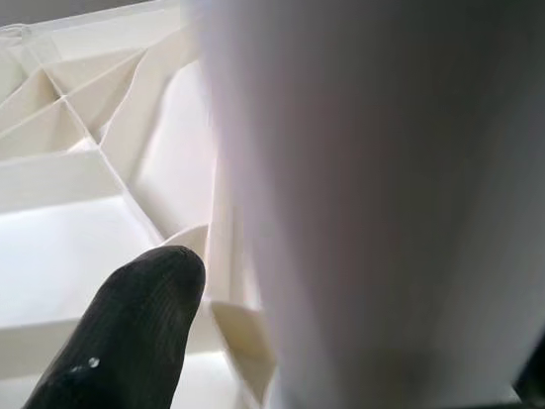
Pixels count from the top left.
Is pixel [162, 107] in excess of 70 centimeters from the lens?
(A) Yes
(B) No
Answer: B
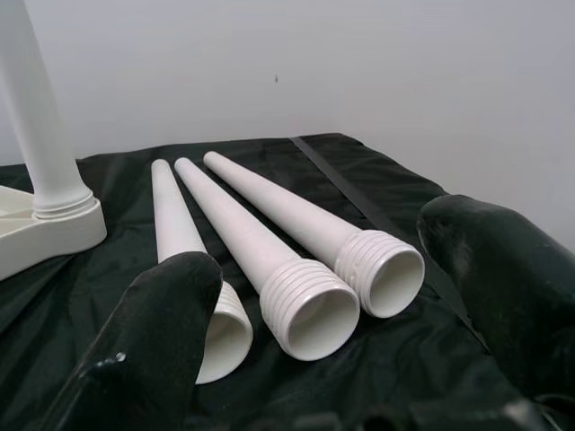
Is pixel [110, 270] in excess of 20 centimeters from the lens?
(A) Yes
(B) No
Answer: A
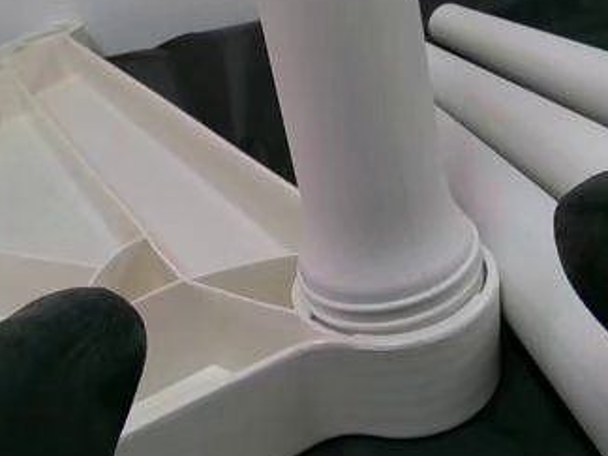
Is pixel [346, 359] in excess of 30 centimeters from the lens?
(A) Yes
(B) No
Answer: B
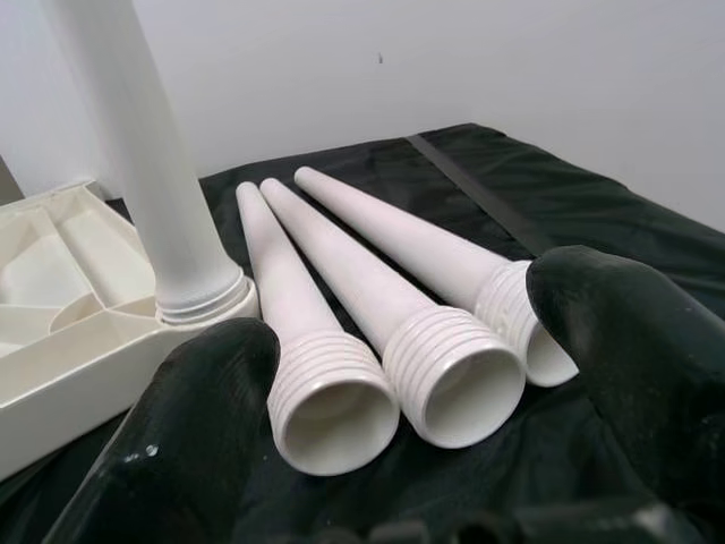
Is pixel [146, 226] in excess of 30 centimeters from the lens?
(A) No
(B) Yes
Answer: A
